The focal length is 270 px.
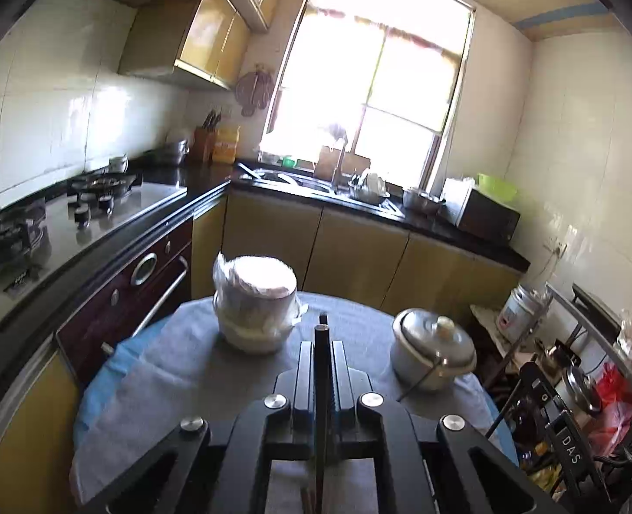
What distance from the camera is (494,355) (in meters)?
1.124

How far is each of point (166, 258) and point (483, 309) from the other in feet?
4.959

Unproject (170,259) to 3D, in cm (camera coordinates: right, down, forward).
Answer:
(-41.0, 0.0, 67.5)

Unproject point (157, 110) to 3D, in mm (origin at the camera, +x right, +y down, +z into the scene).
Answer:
(-853, -820, 1100)

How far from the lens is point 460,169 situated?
1.564 metres

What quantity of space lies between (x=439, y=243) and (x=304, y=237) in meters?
0.660

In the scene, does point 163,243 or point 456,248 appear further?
point 456,248

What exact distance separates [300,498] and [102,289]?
1.600 ft

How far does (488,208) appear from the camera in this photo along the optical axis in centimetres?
129.6

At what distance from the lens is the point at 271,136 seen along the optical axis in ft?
5.224

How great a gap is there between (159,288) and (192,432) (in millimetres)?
682

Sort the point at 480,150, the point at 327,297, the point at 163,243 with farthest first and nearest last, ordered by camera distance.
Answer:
1. the point at 480,150
2. the point at 327,297
3. the point at 163,243

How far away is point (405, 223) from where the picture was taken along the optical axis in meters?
1.188

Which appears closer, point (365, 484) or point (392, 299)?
point (365, 484)

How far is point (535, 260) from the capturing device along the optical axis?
1.203 metres

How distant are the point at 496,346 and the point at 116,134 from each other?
6.540 ft

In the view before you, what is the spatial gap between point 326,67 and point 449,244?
1.314 metres

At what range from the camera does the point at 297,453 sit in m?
0.062

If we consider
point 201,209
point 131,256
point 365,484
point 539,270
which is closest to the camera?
point 365,484

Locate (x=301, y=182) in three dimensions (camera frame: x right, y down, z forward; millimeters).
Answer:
(-80, -400, 1397)

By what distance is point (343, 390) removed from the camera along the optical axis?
0.082m

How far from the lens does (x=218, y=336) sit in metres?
0.527

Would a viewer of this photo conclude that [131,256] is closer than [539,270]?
Yes
